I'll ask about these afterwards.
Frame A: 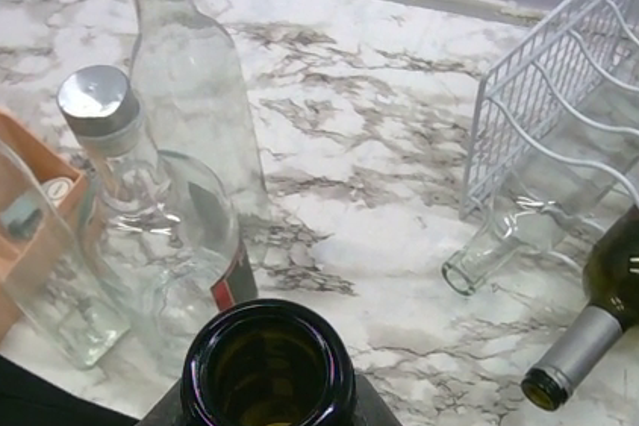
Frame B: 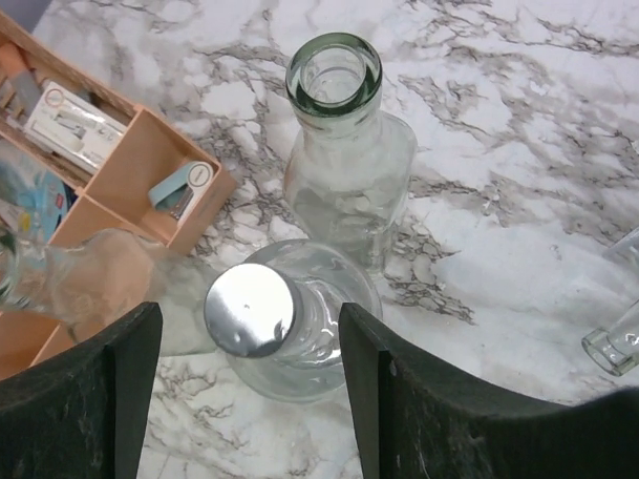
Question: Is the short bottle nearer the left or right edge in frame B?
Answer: left

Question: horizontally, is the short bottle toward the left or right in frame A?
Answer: left

